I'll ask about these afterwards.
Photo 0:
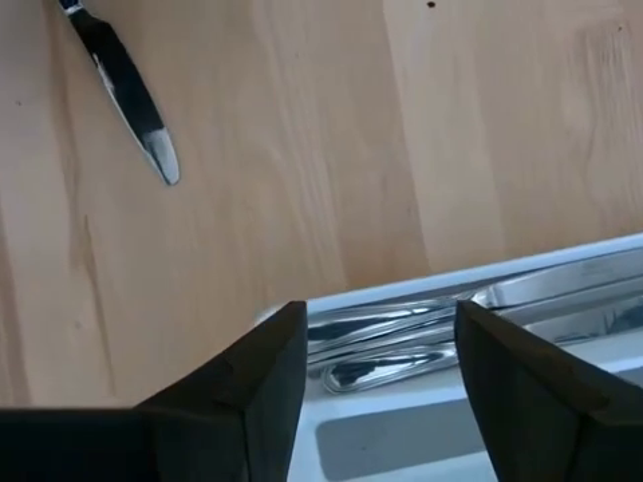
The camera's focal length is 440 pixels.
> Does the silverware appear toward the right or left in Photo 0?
left
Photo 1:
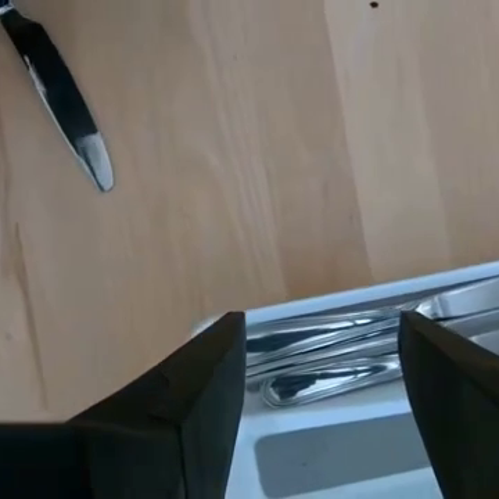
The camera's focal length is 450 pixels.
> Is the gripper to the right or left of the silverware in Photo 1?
right
